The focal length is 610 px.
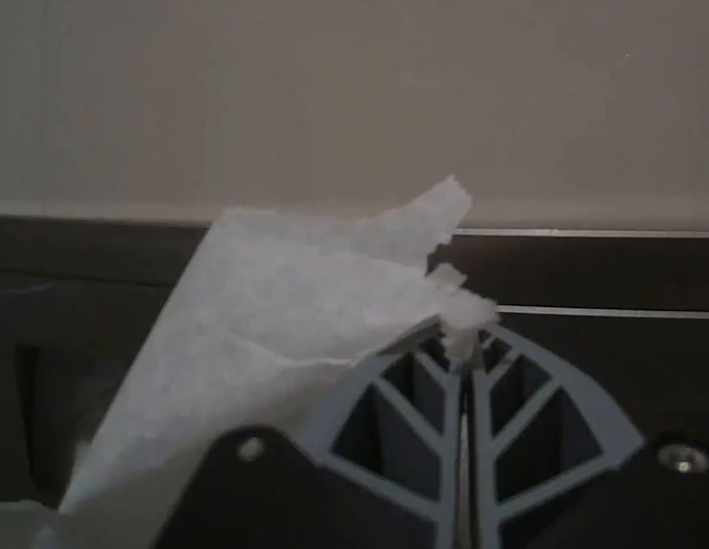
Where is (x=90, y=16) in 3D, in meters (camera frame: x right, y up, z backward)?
(-0.121, 0.112, -0.266)

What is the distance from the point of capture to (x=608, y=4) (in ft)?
0.598

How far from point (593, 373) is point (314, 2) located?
170mm

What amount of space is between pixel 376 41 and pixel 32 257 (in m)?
0.189

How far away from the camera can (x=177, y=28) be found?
24.9 centimetres

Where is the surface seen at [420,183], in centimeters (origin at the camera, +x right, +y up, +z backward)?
(2.2, 3.1, -21.9)

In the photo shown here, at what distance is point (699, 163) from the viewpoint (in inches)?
7.11

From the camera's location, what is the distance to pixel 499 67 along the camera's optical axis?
20.1 centimetres

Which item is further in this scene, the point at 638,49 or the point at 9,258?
the point at 9,258

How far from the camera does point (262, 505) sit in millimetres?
72

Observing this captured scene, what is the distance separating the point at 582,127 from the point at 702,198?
0.153 feet

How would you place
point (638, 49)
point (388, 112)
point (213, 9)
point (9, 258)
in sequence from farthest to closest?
point (9, 258) → point (213, 9) → point (388, 112) → point (638, 49)

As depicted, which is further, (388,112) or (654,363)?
(388,112)

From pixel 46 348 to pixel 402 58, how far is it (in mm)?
215

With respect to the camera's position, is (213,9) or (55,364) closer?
(213,9)

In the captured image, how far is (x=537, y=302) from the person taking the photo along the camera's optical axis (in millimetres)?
204

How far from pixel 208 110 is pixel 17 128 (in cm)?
11.0

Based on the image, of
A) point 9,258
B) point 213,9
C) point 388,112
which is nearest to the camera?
point 388,112

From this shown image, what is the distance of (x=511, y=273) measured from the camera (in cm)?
20.5

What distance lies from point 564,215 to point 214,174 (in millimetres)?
140

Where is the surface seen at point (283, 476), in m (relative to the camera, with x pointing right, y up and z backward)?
(-0.009, -0.024, -0.076)

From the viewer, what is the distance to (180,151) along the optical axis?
0.843 feet

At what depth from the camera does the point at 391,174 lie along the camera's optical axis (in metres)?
0.223
